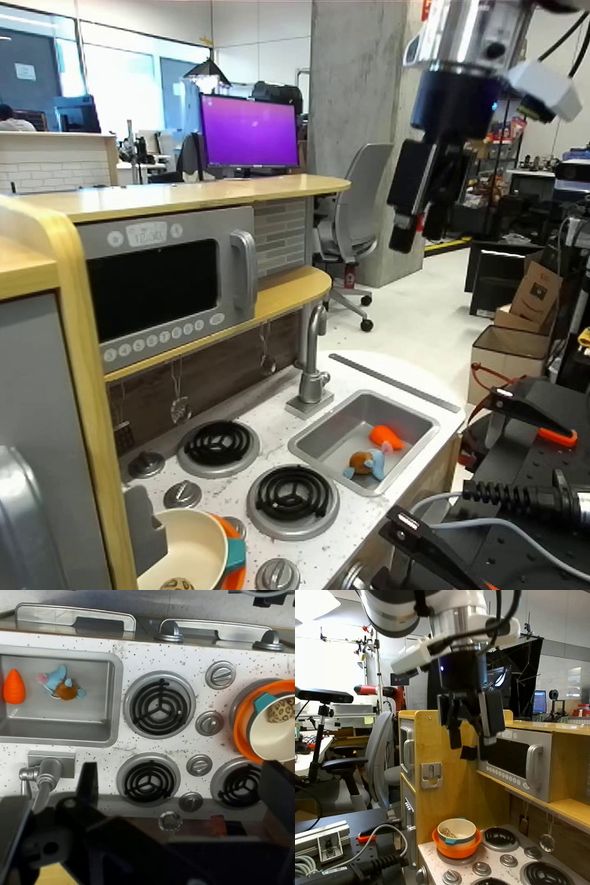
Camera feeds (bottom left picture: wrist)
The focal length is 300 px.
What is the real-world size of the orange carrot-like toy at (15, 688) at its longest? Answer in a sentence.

In the real world, the longest dimension of the orange carrot-like toy at (15, 688) is about 2.9 inches.

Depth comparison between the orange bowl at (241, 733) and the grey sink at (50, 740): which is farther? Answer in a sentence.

Given the orange bowl at (241, 733) and the grey sink at (50, 740), the farther one from the lens is the grey sink.

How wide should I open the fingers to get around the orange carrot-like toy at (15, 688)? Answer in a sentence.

The orange carrot-like toy at (15, 688) is approximately 1.7 inches in width.

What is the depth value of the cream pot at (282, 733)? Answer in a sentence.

The range from the camera to the cream pot at (282, 733) is 21.9 inches.

